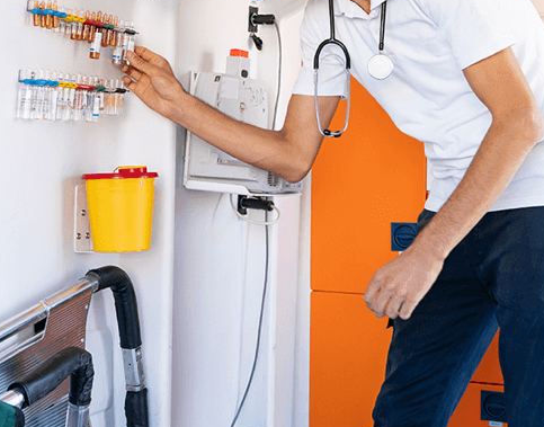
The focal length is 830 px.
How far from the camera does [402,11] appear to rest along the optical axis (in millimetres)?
2042

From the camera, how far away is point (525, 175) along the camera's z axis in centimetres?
201

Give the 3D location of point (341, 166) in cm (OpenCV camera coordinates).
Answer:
(23, -16, 277)

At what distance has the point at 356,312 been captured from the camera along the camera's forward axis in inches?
110

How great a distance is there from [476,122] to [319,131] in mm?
502

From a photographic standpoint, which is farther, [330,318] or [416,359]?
[330,318]

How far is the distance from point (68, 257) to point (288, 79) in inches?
50.8

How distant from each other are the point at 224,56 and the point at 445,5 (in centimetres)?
106

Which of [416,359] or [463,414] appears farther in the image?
[463,414]

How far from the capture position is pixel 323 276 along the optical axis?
9.31ft

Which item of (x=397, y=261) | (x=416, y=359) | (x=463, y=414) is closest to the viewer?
(x=397, y=261)

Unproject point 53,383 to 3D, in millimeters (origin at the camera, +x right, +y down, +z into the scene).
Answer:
(-537, 416, 2104)

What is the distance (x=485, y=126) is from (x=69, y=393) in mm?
1277

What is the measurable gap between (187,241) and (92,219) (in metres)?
0.54

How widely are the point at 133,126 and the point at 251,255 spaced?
2.59 feet

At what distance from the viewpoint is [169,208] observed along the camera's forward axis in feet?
8.03

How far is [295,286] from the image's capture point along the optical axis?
3.34 meters

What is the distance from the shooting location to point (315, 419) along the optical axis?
287 cm

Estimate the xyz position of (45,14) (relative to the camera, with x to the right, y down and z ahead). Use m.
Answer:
(-0.57, -0.50, 2.09)

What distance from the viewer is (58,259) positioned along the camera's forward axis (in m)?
2.28

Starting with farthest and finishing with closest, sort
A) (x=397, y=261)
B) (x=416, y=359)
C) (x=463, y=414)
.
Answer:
1. (x=463, y=414)
2. (x=416, y=359)
3. (x=397, y=261)

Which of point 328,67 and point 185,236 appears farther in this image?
point 185,236

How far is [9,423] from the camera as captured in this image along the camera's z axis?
1.70m
